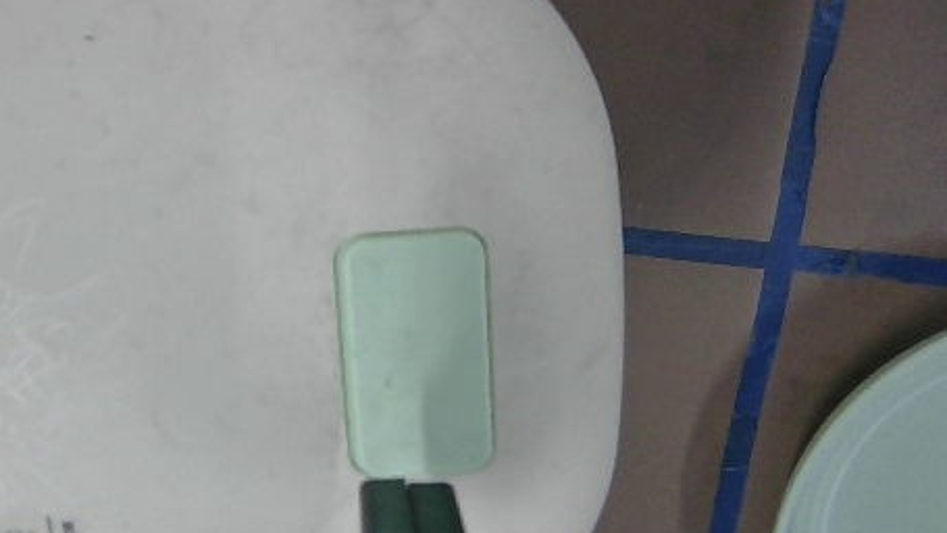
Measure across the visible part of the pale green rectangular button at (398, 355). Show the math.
True size ~ 2.6 cm
Opposite edges: (342, 358), (490, 351)
Apparent size = sqrt((490 - 342)**2 + (358 - 351)**2) = 148 px
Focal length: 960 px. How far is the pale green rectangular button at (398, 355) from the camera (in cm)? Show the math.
Distance = focal length * true size / apparent size = 960 * 2.6 / 148 = 16.9 cm
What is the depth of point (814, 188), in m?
0.338
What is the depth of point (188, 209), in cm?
16.2
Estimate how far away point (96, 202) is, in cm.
16.3
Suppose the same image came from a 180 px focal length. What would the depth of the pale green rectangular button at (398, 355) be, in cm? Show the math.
Distance = focal length * true size / apparent size = 180 * 2.6 / 148 = 3.2 cm
